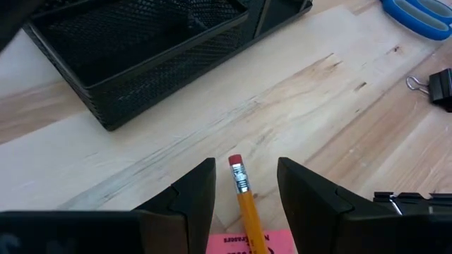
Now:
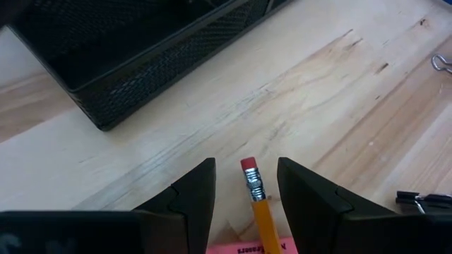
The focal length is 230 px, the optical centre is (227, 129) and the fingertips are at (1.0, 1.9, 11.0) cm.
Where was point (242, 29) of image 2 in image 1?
[234, 50]
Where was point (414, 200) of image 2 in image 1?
[389, 199]
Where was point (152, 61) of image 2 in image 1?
[156, 69]
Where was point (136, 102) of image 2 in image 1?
[139, 107]
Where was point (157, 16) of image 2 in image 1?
[161, 38]
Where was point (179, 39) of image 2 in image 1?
[179, 51]
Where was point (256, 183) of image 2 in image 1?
[242, 176]
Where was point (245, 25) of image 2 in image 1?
[236, 46]
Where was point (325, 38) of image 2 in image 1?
[308, 59]
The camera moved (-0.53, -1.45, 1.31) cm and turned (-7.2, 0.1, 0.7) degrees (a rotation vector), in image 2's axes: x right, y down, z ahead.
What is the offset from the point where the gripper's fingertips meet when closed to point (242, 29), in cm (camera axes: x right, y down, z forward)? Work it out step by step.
Same point in image 1: (234, 50)
Lens distortion: small
Corrected for the turn = (234, 50) rotated by (7.2, -0.1, -0.7) degrees = (233, 16)
Parallax in y = 16 - 29 = -13 px
Pixels from centre = 16 - 129 = -113 px
Depth = (focal length * move down - pixels from centre * move ahead) / parallax = (230 * (-1.45) - (-113) * 1.31) / (-13) = (-333.5 - (-148.03)) / (-13) = -185.47 / (-13) = 14.3 cm
Right of the camera = (x - centre x) * depth / focal length = (242 - 227) * 14.3 / 230 = 0.9 cm
Down from the camera = (y - centre y) * depth / focal length = (29 - 129) * 14.3 / 230 = -6.2 cm
Offset = (right, down, depth) - fingertips = (0.9, -6.2, 14.3) - (1.0, 1.9, 11.0) = (-0.1, -8.1, 3.3) cm
Would closing now pinch that exact spot? no
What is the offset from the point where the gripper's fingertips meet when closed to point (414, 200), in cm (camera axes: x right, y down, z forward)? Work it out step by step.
Same point in image 1: (389, 199)
Lens distortion: small
Corrected for the turn = (389, 199) rotated by (7.2, -0.1, -0.7) degrees = (384, 166)
Parallax in y = 166 - 200 = -34 px
Pixels from centre = 166 - 129 = 37 px
Depth = (focal length * move down - pixels from centre * move ahead) / parallax = (230 * (-1.45) - 37 * 1.31) / (-34) = (-333.5 - 48.47) / (-34) = -381.97 / (-34) = 11.2 cm
Right of the camera: about 9.3 cm
Down from the camera: about 3.5 cm
Offset = (right, down, depth) - fingertips = (9.3, 3.5, 11.2) - (1.0, 1.9, 11.0) = (8.3, 1.6, 0.2) cm
Would closing now pinch that exact spot? no
